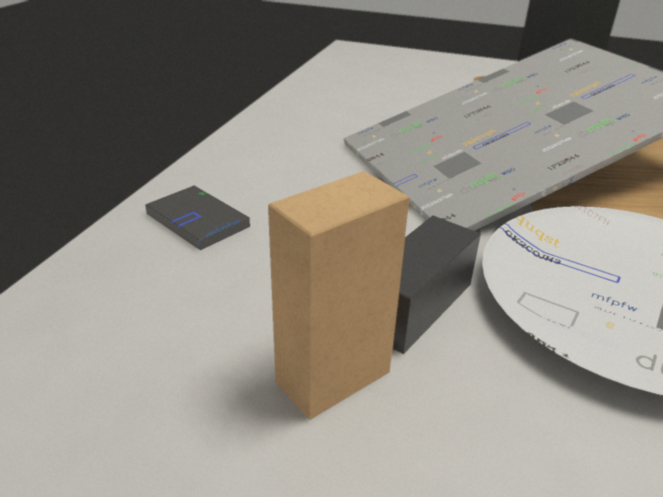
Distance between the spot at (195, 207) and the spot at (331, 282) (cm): 20.6
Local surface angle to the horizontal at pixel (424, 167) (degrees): 15
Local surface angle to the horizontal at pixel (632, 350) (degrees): 0
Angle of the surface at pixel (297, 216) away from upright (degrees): 89
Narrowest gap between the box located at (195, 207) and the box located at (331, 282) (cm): 12.5
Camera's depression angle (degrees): 34
